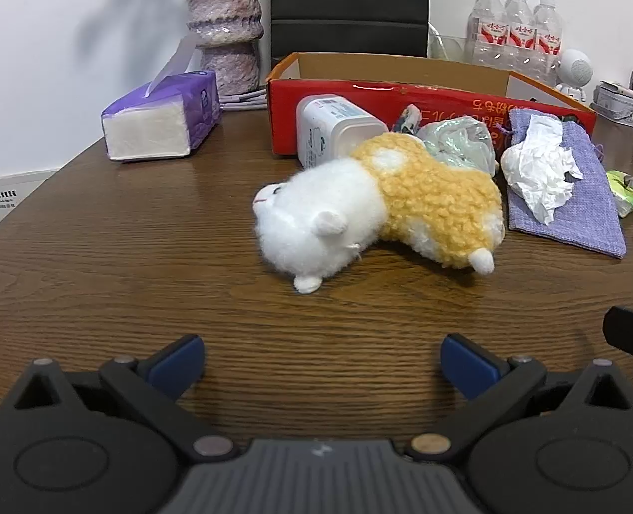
Is the spot at column 25, row 157 or is the spot at column 223, row 222 the farther one from the camera?

the spot at column 25, row 157

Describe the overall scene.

A white and yellow plush animal lies on a dark brown wooden table, with an open gripper in the foreground. Behind it are a red cardboard box, a white plastic container, a clear plastic bag and a crumpled white tissue on a purple cloth. A purple tissue pack sits to the left, and clear bottles with red and white labels stand at the back right.

Camera-to-purple tissue pack at column 163, row 121 range? In centimetres, please.

around 33.3 centimetres

what is distance of the white plastic container at column 332, row 131 to the camera
In centimetres, please.

around 22.9 centimetres

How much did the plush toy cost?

Can't tell from the photo.

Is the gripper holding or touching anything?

No, the gripper's jaws are open and empty.

